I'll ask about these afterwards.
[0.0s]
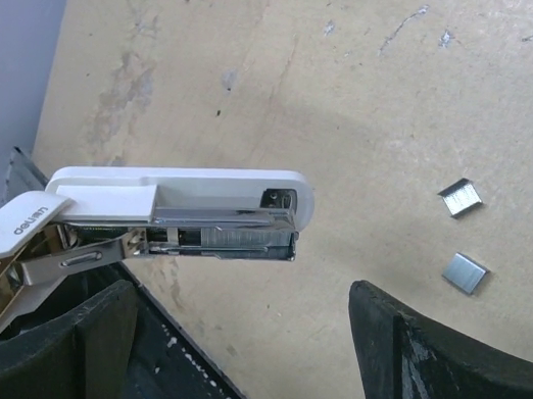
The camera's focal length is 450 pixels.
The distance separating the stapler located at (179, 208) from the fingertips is 0.040 m.
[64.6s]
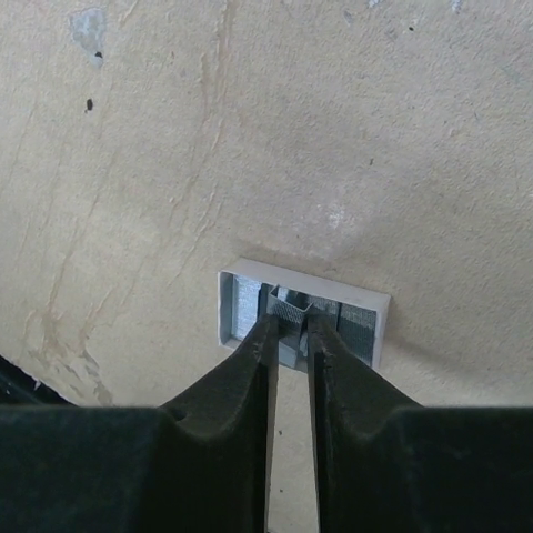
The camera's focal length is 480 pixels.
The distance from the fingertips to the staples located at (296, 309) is 0.008 m.
